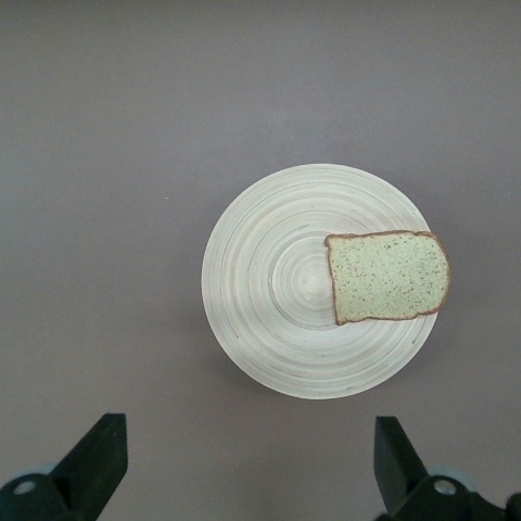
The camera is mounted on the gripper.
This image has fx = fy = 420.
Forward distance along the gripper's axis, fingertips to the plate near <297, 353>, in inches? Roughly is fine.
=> 14 inches
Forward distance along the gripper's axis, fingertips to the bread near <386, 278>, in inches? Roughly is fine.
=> 13 inches
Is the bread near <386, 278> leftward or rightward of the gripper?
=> Right
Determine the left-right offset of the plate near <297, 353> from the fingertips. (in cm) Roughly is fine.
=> Right: 3 centimetres
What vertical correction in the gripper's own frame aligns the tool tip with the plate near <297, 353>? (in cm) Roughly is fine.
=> Down: 8 centimetres
